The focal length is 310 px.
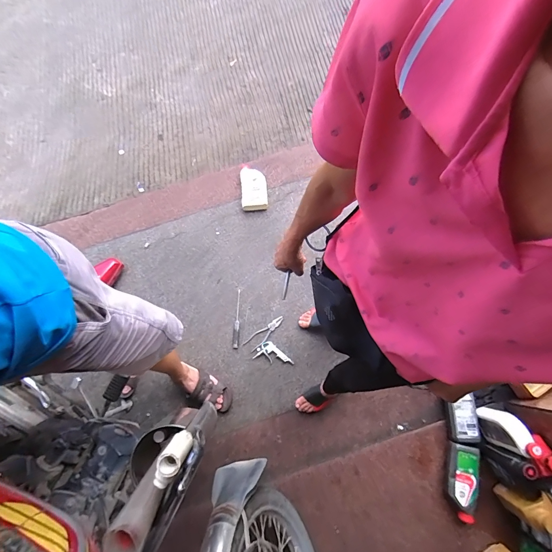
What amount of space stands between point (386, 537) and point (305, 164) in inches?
62.30

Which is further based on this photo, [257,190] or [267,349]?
[257,190]

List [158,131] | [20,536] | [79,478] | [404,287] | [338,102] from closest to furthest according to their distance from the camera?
[338,102], [404,287], [20,536], [79,478], [158,131]

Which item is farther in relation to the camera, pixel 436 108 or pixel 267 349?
pixel 267 349

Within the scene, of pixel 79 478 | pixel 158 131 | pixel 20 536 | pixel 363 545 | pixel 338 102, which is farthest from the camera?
pixel 158 131

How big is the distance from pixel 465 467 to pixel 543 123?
1.282 metres

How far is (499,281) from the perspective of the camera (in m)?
0.246

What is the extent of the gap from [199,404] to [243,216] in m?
0.840

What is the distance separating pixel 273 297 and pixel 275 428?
525 mm

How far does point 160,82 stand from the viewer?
1.934 meters

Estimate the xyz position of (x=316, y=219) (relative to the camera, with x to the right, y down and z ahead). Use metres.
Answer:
(0.067, -0.093, 0.517)

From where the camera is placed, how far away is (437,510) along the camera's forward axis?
1.141 meters

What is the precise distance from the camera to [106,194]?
160.7 centimetres

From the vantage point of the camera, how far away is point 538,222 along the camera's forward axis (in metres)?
0.199

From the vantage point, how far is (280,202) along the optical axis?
4.923 ft

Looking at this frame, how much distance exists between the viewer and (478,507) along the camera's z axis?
115.7 centimetres

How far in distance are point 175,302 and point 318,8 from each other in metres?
2.321

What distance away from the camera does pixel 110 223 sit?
1.521 m

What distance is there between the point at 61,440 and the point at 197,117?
5.692ft

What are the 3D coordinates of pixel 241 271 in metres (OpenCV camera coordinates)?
(-0.154, -0.022, 1.403)

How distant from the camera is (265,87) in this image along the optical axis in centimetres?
194.5

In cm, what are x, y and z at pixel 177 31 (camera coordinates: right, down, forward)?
(-66.0, -164.3, 210.4)

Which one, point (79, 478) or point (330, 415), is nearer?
point (79, 478)
